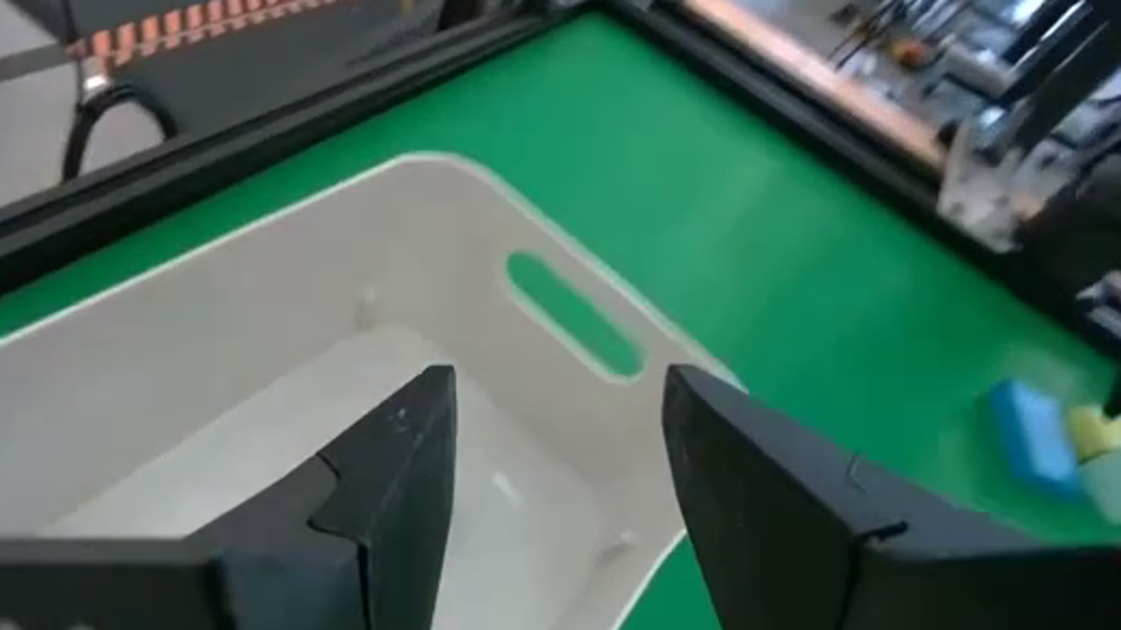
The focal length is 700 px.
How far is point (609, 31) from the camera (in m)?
0.513
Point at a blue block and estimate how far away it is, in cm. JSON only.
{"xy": [1029, 411], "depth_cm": 35.7}
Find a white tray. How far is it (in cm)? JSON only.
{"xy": [119, 420], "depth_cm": 18.7}
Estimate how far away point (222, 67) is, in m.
1.632
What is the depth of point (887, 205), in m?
0.477
